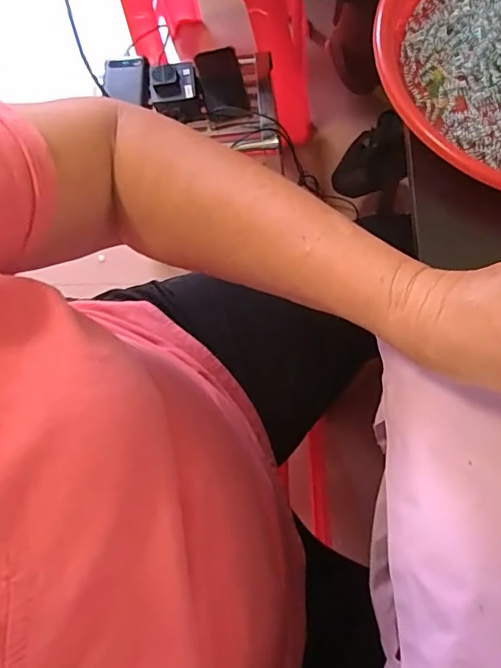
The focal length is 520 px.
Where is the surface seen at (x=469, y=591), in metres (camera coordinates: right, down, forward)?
(0.104, 0.117, 0.245)

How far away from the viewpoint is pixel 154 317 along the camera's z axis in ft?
1.540

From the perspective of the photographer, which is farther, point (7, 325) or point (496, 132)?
point (496, 132)

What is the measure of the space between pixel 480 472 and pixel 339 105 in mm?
1098

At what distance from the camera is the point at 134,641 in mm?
226

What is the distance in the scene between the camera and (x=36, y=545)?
0.708 ft

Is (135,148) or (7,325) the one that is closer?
(7,325)

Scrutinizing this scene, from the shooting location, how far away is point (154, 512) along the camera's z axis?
0.818ft

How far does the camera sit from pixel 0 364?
0.234 metres

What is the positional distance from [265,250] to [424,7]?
0.753 feet

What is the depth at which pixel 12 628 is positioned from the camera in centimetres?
20.6

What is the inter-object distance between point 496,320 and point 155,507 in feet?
0.551

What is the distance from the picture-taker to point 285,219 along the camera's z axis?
27.0 centimetres

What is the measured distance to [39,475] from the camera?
0.219m

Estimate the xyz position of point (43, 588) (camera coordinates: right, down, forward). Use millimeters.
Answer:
(-70, 88, 214)

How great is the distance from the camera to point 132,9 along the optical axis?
0.923 metres

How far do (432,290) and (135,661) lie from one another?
0.620ft

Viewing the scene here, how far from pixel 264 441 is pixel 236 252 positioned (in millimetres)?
217

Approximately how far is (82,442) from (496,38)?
34.1 cm

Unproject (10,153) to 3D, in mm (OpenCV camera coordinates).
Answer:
(-107, -86, 253)
